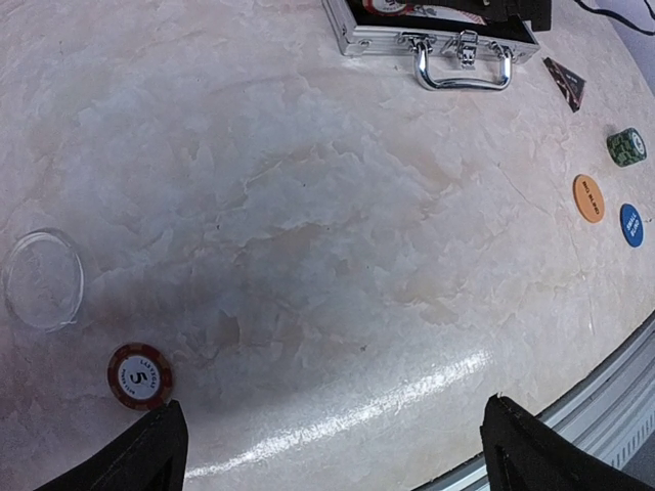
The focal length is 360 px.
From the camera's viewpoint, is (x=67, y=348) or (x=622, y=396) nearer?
(x=67, y=348)

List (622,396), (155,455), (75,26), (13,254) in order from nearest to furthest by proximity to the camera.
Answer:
(155,455), (13,254), (75,26), (622,396)

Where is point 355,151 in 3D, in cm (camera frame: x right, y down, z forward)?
(1.8, -6.3, 23.9)

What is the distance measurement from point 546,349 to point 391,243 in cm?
15.7

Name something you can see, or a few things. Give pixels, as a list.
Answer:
- clear round disc (44, 279)

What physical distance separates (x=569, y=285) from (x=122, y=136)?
14.30 inches

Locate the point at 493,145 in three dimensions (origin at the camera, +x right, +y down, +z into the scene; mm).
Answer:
(136, -83, 270)

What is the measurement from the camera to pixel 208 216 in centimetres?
20.8

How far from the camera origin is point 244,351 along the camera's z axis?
7.76 inches

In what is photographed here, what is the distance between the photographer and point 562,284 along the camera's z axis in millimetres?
260

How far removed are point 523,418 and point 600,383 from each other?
11.18 inches

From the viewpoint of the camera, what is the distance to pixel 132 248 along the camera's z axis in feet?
0.635

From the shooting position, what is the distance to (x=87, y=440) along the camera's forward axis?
16.2 cm

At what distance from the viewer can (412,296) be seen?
0.744 ft

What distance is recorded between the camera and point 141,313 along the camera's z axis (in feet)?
0.616

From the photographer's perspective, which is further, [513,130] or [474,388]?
[513,130]

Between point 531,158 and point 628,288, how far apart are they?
181mm

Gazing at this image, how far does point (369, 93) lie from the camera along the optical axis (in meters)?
0.252
